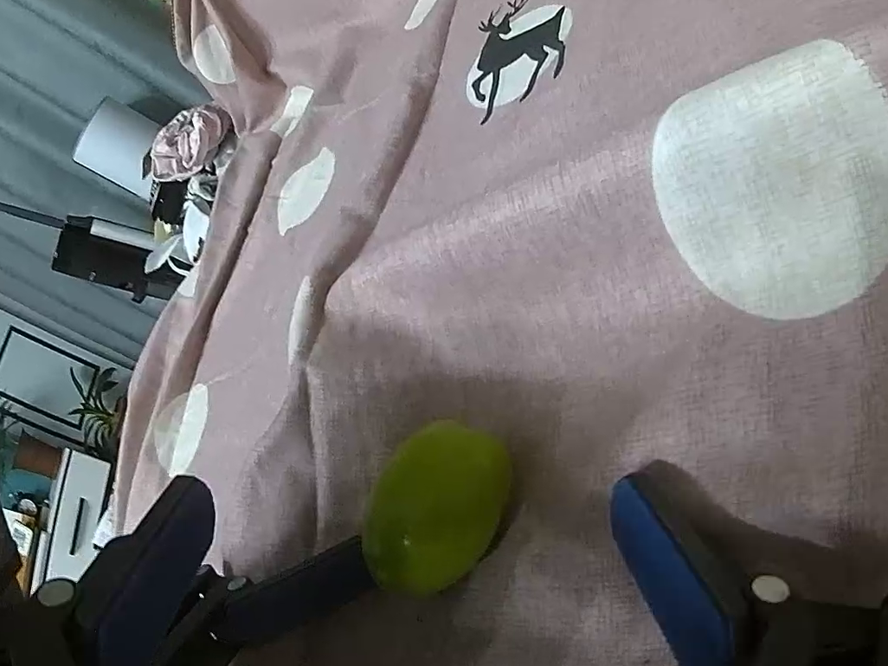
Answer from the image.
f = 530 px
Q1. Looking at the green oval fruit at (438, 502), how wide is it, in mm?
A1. 33

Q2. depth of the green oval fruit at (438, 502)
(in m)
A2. 0.124

